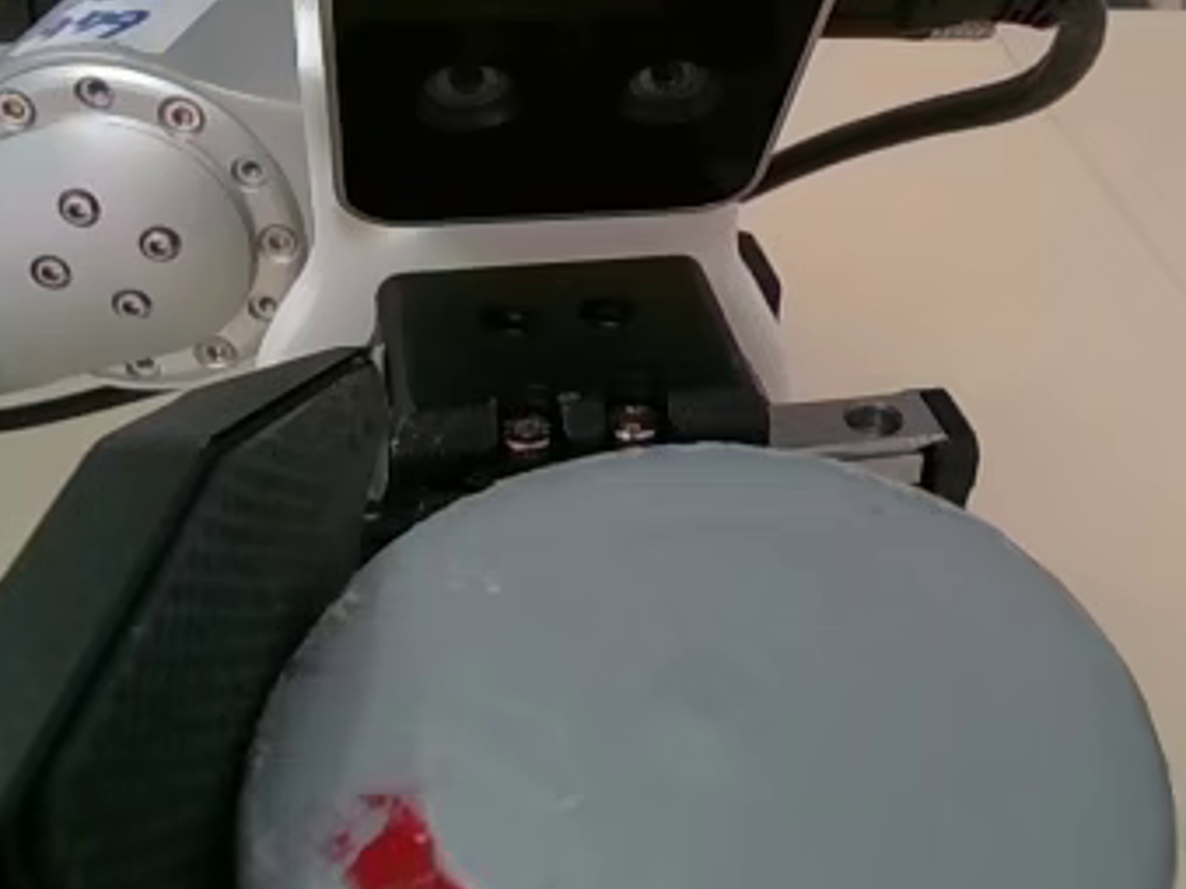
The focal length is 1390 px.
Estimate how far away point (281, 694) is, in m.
0.076
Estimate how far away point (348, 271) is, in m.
0.151
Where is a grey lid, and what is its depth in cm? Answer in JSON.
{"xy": [736, 712], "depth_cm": 7.4}
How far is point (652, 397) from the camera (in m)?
0.139
